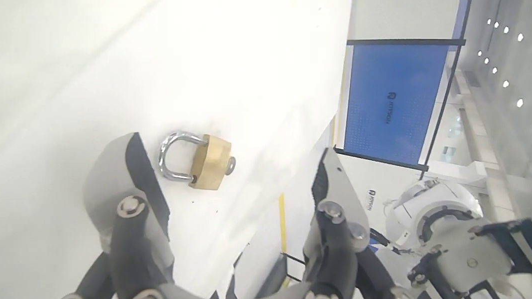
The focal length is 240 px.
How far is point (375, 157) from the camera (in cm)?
301.1
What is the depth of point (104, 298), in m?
0.079
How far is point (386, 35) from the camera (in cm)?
233.8
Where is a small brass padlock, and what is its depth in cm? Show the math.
Pixel: (212, 163)
Endpoints: (193, 187), (200, 137)
Apparent span = √((200 − 193)² + (187 − 137)²) = 50 px
True span ≈ 4.2 cm
Depth = focal length × true span / apparent span = 240 × 4.2 / 50 = 20.2 cm
